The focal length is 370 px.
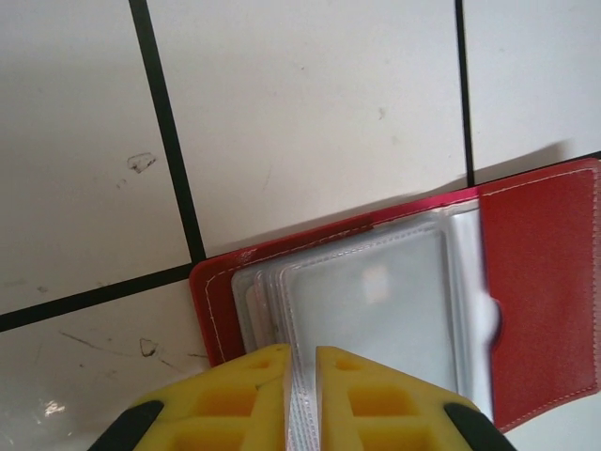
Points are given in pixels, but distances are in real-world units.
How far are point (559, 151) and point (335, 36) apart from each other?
0.363ft

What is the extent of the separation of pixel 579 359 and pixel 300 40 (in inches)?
6.86

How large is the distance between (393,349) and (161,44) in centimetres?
10.8

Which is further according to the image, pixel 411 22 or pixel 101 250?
pixel 411 22

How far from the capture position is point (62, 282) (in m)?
0.088

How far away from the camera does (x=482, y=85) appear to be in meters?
0.131

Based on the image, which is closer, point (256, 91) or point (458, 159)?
point (256, 91)

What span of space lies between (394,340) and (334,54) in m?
0.088

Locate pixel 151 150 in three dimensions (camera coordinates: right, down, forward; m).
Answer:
(-0.037, -0.019, 0.092)

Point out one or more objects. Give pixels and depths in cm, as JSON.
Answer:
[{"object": "card holder", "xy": [545, 283], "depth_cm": 14.6}]

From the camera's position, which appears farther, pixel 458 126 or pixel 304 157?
pixel 458 126

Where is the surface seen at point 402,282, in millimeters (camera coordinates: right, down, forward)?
(32, 17, 114)

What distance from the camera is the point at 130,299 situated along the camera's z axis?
95 mm

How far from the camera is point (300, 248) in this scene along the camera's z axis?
0.108m

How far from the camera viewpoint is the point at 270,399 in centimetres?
6.5

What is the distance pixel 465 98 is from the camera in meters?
0.129

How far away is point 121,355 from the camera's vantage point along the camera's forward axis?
96mm

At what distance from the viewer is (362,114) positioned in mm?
114
